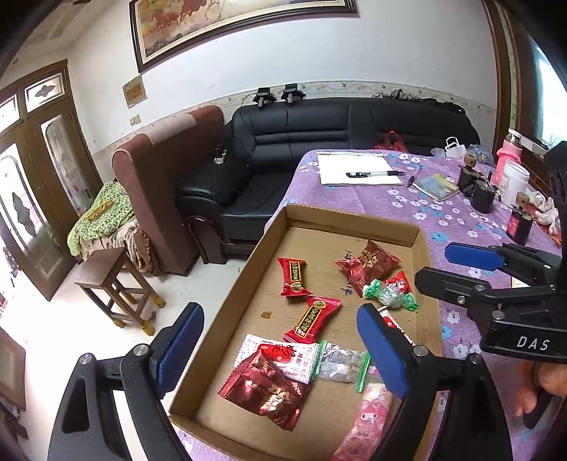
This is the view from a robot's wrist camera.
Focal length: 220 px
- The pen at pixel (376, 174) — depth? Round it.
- It's roughly 45 cm from the lens.
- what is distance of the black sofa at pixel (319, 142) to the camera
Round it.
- About 127 cm.
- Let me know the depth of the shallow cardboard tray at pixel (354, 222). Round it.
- 29 cm, roughly.
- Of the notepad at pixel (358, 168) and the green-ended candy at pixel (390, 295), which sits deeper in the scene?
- The notepad is more distant.
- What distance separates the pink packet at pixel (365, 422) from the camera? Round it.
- 12 cm or so.
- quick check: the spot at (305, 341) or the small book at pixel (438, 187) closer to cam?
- It looks like the spot at (305, 341) is nearer.
